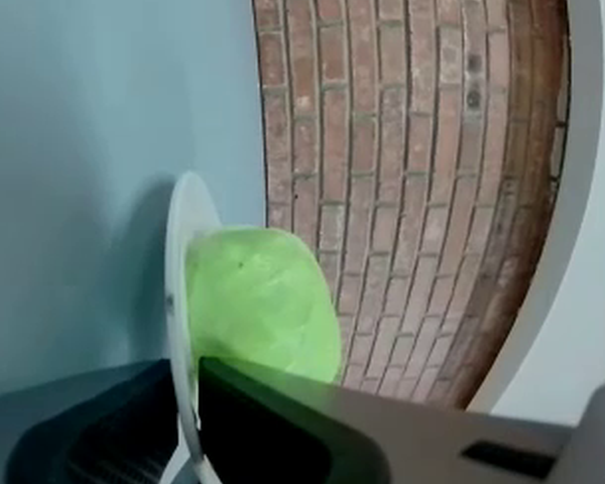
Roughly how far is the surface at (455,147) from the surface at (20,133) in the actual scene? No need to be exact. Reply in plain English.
Measured in 3D, the distance from the surface at (455,147) to the surface at (20,133) is 70 centimetres.
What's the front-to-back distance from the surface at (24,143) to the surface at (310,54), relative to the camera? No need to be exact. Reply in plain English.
Taking the surface at (24,143) as the reference, the surface at (310,54) is farther away by 47 centimetres.
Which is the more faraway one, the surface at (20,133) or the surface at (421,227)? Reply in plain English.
Comparing the surface at (20,133) with the surface at (421,227), the object at greater depth is the surface at (421,227).
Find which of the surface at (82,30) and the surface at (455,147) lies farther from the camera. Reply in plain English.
Looking at the surface at (82,30) and the surface at (455,147), the one further back is the surface at (455,147).
